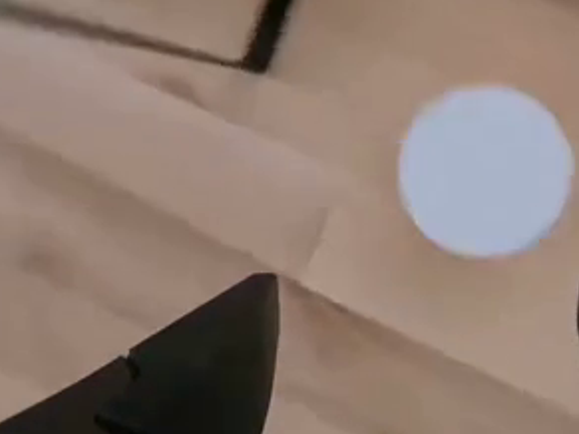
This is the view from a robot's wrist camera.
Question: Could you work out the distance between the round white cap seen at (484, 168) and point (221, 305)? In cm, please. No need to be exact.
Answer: about 9 centimetres

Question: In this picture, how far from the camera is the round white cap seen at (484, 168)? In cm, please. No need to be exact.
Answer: about 16 centimetres

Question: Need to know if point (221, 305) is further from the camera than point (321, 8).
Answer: nope

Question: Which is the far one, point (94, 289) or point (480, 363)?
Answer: point (94, 289)

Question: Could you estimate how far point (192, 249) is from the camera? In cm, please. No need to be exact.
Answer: about 26 centimetres

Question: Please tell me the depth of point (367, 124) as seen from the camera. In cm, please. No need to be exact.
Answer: about 23 centimetres

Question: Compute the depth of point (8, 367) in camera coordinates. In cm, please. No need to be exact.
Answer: about 29 centimetres

